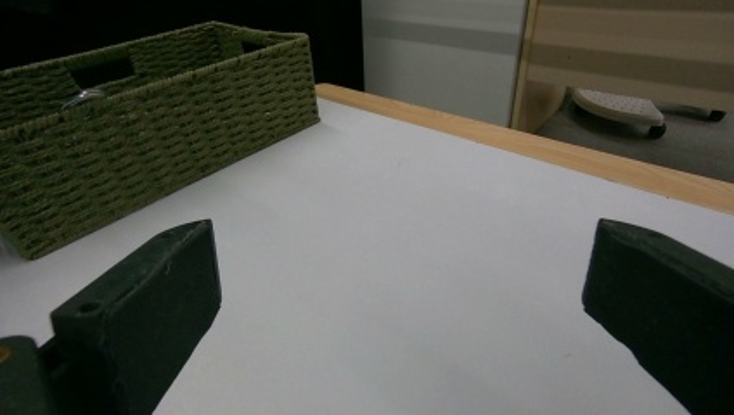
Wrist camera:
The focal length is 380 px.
The green woven basket at (148, 113) to the point at (710, 350), how far? (Unit: mm) 448 mm
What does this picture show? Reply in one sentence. A green woven basket sits on a white tabletop with a wooden edge, seen between two dark gripper fingers.
Depth of the point at (551, 280) from the viewer? (Unit: mm) 285 mm
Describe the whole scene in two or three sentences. Two dark gripper fingers reach in from the lower left and lower right over a mostly bare white tabletop with a light wooden edge. A green woven basket stands at the upper left, with something shiny just visible at its rim. Behind the table there are pale and tan panels, a dark area, and part of a light-coloured base with dark feet on a grey floor.
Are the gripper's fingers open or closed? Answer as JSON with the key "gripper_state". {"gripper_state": "open"}
How far does the green woven basket at (148, 113) lie from the point of view of this shot? (Unit: mm) 387 mm
Depth to the point at (85, 61), please. (Unit: mm) 532 mm
